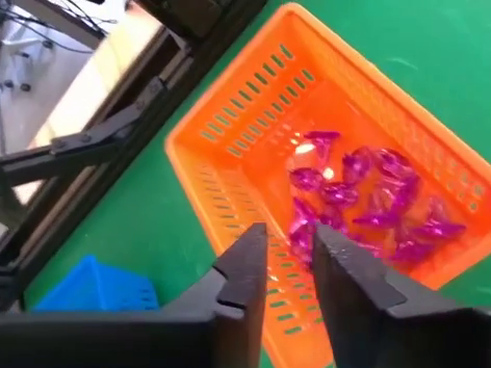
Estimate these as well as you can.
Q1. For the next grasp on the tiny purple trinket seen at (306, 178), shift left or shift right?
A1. Right

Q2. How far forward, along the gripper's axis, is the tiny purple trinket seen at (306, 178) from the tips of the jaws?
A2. 0.105 meters

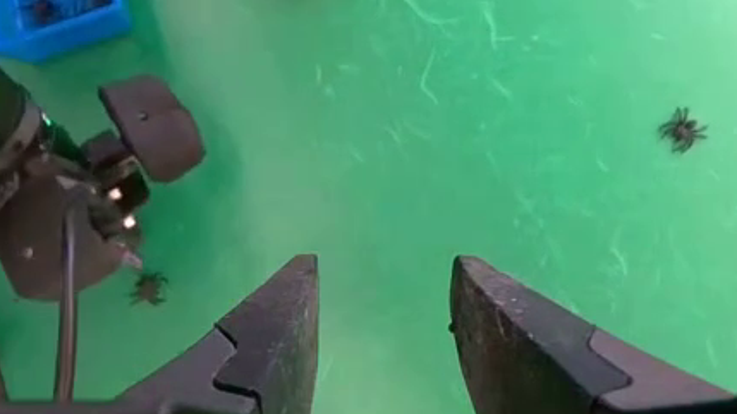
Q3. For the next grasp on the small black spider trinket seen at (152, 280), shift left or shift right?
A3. Left

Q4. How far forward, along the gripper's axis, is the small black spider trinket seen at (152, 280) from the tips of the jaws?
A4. 0.270 meters

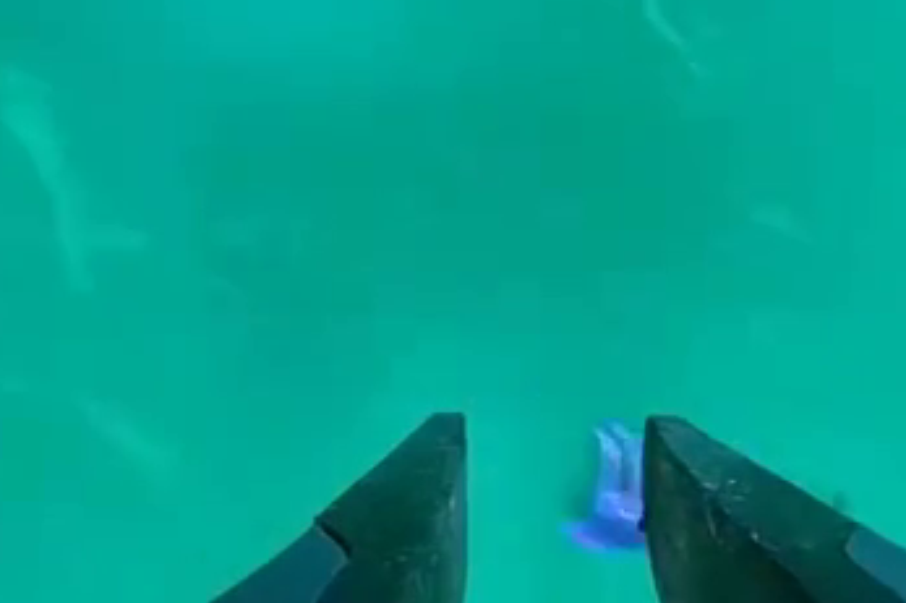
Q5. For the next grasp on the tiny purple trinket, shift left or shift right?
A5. Right

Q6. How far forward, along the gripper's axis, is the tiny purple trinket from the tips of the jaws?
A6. 0.045 meters

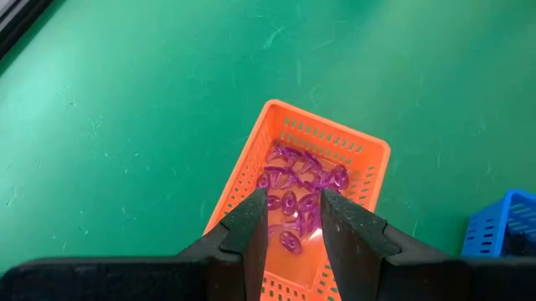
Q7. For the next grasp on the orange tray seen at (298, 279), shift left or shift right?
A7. Right

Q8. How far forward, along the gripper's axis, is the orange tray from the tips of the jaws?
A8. 0.093 meters

